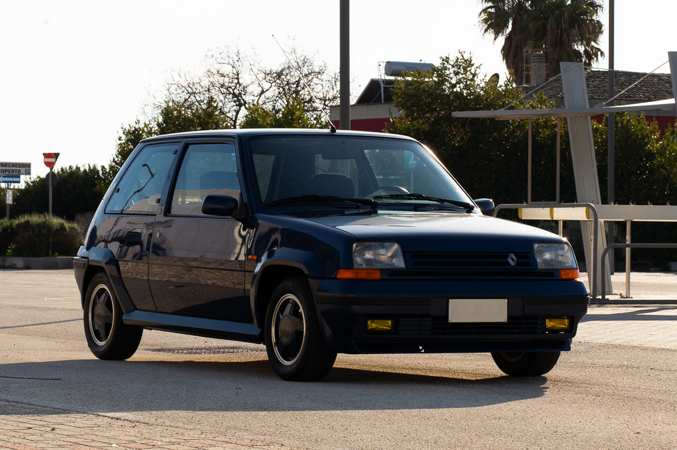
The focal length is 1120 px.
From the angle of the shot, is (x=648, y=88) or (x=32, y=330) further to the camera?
(x=648, y=88)

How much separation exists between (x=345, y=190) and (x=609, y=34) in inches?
1027

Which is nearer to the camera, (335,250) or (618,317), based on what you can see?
(335,250)

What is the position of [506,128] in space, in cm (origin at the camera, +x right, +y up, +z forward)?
(620, 357, 4131)

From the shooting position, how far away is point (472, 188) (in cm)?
4144

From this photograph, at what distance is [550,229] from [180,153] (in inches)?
1017

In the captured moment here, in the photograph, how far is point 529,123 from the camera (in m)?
17.4

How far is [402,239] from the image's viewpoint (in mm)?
6969

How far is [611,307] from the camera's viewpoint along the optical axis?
15.5 m

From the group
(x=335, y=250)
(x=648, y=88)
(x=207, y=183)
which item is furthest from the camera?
(x=648, y=88)

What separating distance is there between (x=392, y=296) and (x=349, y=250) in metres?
0.39

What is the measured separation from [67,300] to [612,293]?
8444mm

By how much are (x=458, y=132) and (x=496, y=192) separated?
286cm

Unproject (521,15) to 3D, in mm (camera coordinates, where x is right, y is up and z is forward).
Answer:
(8998, 10315, 55094)

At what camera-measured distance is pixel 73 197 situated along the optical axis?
5766 cm

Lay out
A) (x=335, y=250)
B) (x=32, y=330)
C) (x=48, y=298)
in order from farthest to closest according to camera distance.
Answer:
(x=48, y=298) > (x=32, y=330) > (x=335, y=250)

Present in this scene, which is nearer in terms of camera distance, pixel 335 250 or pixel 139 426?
pixel 139 426

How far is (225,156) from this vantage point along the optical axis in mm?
8375

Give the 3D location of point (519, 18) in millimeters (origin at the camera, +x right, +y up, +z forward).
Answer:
(8911, 10140, 55094)

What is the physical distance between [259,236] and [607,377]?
270 cm

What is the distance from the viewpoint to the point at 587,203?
50.7 feet

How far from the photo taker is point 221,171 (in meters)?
8.35

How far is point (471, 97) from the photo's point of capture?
4206 cm
